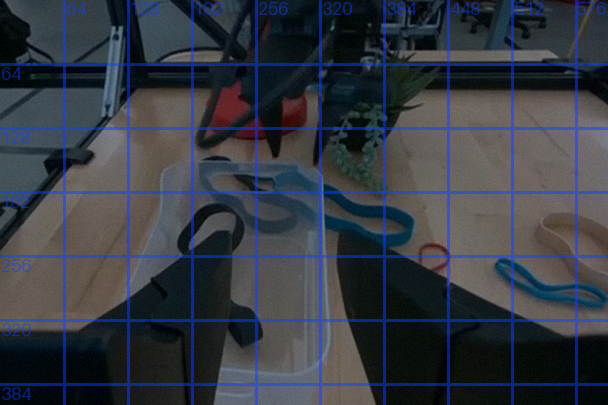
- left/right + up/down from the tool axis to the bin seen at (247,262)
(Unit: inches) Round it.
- 0 in left / 6 in down.
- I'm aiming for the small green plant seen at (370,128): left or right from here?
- Right.
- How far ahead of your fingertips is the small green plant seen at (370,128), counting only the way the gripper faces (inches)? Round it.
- Approx. 14 in.
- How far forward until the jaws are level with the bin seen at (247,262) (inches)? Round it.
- Approx. 9 in.
